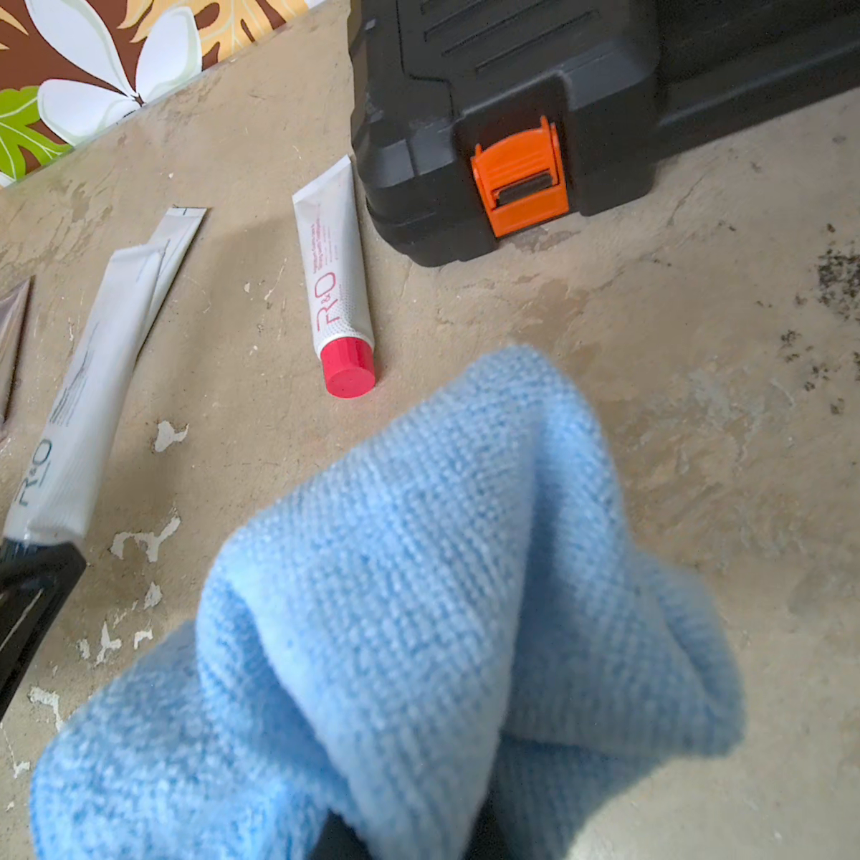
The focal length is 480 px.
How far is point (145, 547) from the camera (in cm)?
31.4
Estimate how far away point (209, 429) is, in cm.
31.8
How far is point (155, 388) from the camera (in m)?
0.352
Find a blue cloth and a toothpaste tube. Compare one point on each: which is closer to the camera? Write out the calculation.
Blue cloth: at (438, 646), depth ~ 6.3 cm
Toothpaste tube: at (323, 204), depth ~ 31.1 cm
Comparison: 6.3 < 31.1
Closer to the camera: blue cloth
